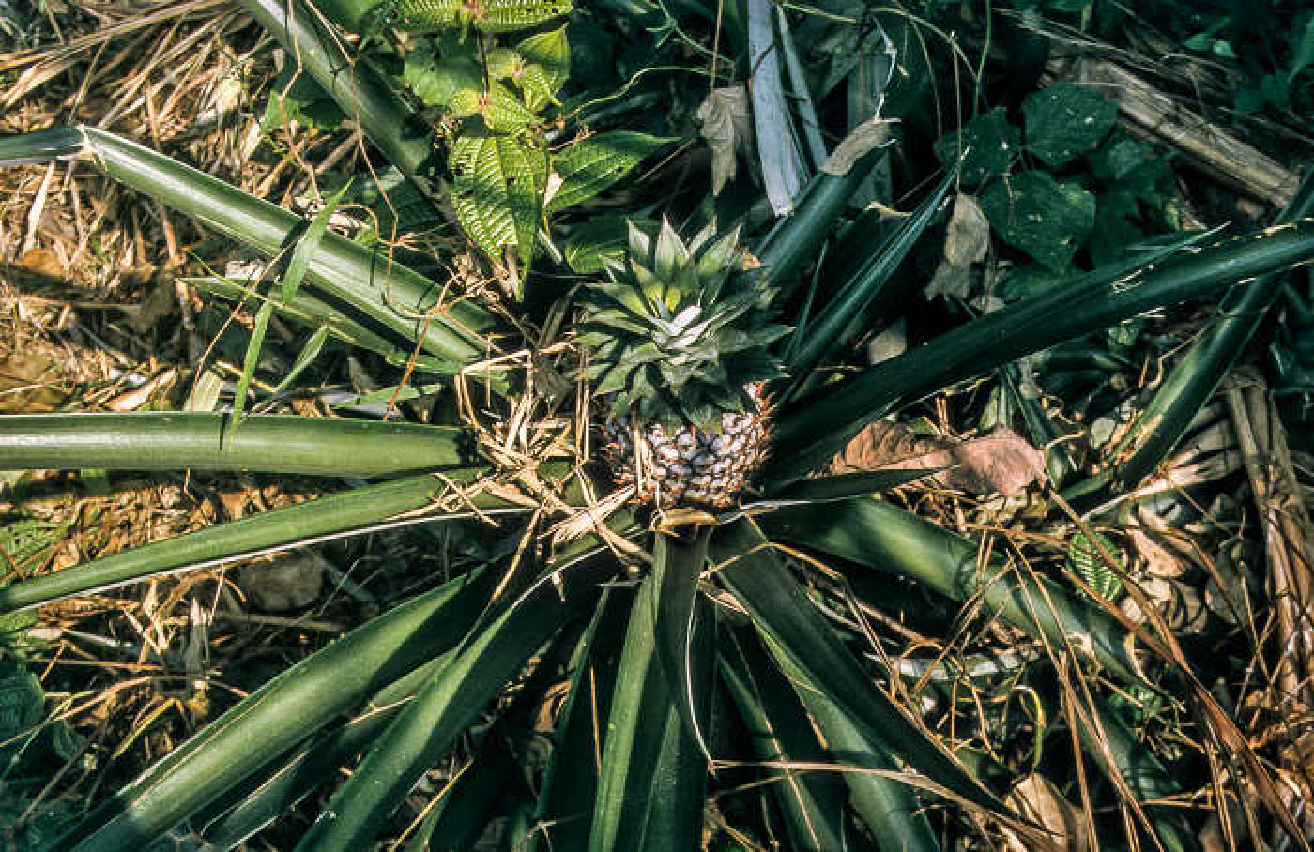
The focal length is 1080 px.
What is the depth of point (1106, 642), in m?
0.723
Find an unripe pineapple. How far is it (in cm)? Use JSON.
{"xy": [682, 368], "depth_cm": 67.2}
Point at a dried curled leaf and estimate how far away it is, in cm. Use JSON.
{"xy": [956, 458], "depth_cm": 80.0}
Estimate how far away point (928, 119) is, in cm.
90.1
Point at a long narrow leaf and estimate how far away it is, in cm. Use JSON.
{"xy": [956, 575], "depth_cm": 70.6}
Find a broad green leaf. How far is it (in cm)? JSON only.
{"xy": [828, 657], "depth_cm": 62.2}
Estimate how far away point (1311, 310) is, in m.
0.845
